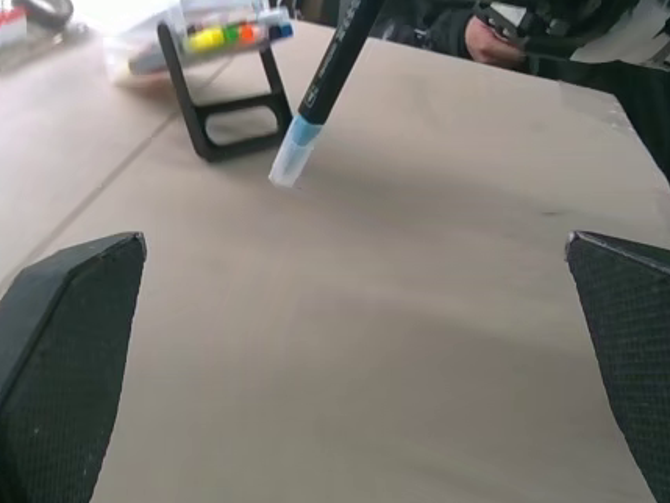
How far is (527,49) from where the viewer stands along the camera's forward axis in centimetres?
24.6

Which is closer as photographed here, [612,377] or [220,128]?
[612,377]

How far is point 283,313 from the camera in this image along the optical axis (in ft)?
0.96

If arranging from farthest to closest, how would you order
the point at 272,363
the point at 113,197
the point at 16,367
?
1. the point at 113,197
2. the point at 272,363
3. the point at 16,367

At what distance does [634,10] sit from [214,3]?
26.1 centimetres

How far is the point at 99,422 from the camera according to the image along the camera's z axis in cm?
7.9

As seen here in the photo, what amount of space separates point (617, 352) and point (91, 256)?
0.239 feet

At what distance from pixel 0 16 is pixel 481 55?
523 mm

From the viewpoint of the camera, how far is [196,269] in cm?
30.6

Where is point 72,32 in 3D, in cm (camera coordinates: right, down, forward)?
(-23.3, -19.5, 52.6)

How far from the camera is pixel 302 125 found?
11.43 inches

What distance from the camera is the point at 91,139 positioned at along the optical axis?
15.60 inches

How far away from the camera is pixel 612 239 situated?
0.307 feet

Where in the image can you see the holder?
(220, 72)

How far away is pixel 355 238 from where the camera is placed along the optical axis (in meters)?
0.36

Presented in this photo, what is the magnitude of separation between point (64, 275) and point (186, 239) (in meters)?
0.26

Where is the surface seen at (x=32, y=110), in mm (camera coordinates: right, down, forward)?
(-210, -98, 412)

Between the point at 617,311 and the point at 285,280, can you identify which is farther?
the point at 285,280
